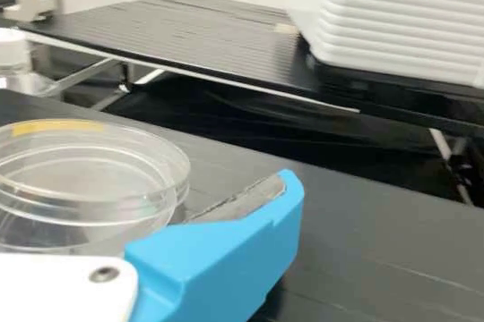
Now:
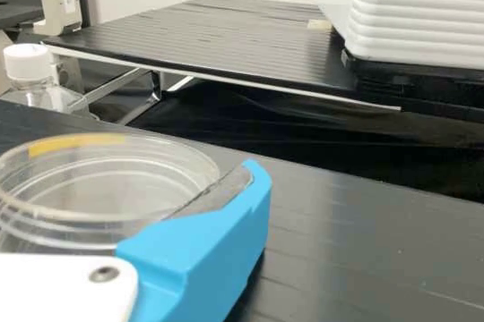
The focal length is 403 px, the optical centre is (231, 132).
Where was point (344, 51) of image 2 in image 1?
[311, 56]
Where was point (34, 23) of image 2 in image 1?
[5, 8]
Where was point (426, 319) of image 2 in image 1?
[375, 283]
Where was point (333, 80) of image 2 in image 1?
[299, 81]
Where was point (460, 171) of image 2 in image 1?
[406, 171]
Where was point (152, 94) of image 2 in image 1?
[120, 86]
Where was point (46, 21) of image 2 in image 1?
[19, 7]
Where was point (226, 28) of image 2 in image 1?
[197, 25]
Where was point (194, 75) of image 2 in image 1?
[166, 69]
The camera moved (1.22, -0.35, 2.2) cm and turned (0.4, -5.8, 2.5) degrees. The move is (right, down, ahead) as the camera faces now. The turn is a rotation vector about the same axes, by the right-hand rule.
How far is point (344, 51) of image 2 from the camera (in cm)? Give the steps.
Match in image 1: (311, 56)
Lens distortion: small
With the camera's turn undone = (311, 56) rotated by (-0.4, 5.8, -2.5) degrees = (351, 53)
Shift in x = 351 - 344 = 7 px, too small to triangulate
Estimated depth: about 35.2 cm
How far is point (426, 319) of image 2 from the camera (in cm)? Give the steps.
Match in image 1: (375, 283)
Lens distortion: small
With the camera's turn undone = (375, 283) rotated by (-0.4, 5.8, -2.5) degrees = (430, 285)
Shift in y = 285 - 319 = -34 px
Pixels from centre = 285 - 132 = 153 px
Depth = (focal length * move down - pixels from centre * move ahead) / shift = (403 * (-0.35) - 153 * 2.2) / (-34) = (-141.05 - 336.6) / (-34) = -477.65 / (-34) = 14.0 cm
